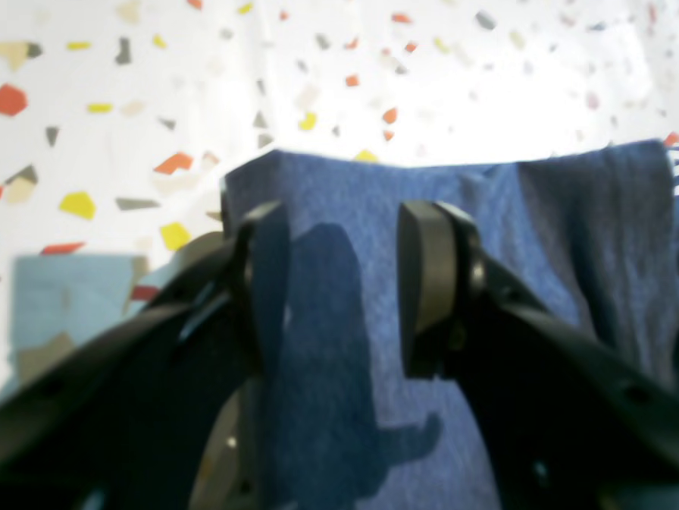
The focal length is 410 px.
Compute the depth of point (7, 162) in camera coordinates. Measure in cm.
Point (7, 162) sits about 16.2 cm away.

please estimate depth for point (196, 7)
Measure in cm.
The camera is 20.0 cm from point (196, 7).

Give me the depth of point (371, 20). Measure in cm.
That's 22.6 cm.

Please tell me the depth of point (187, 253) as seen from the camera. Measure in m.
Close to 0.169 m.

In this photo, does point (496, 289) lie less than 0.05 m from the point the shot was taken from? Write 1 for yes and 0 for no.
0

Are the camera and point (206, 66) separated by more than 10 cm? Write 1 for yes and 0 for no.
1

